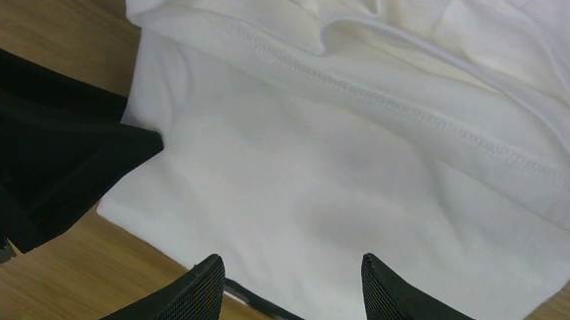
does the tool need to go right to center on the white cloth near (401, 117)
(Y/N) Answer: Y.
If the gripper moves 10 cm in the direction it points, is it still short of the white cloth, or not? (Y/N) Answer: N.
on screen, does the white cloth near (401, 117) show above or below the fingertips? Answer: Above.
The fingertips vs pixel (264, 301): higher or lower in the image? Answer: Higher.
